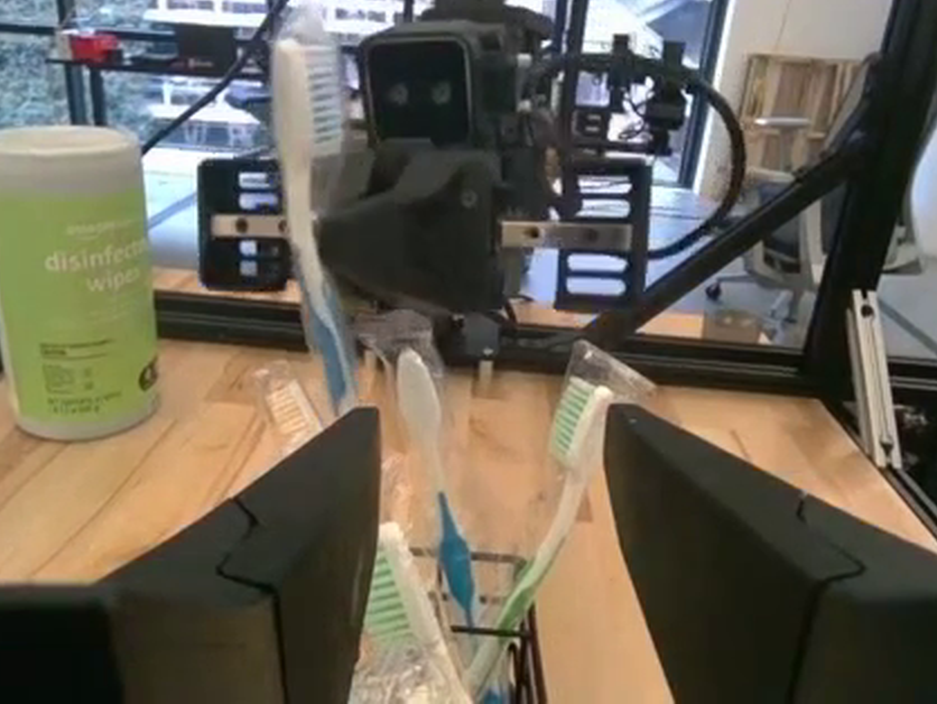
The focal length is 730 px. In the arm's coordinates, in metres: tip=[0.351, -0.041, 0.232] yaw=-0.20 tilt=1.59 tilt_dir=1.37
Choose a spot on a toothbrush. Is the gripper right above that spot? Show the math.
Toothbrush: pixel (588, 400)
Where the gripper would land: below the image
Error right in the image ≈ 0.043 m
Error up in the image ≈ 0.115 m
Image right, in the arm's axes = (cos(yaw), sin(yaw)) = (cos(-0.20), sin(-0.20)) = (0.980, -0.199)
Image up, in the arm's axes = (-sin(yaw), cos(yaw)) = (0.199, 0.980)
Move = error right × image right + error up × image up = 0.043 × (0.980, -0.199) + 0.115 × (0.199, 0.980) = (0.065, 0.104) m
Goal = tip + move = (0.351, -0.041) + (0.065, 0.104) = (0.416, 0.063) m
Distance to move = √(0.065² + 0.104²) = 0.123 m
Lined up (within 0.02 m)? 0.123 ≥ 0.02, so no
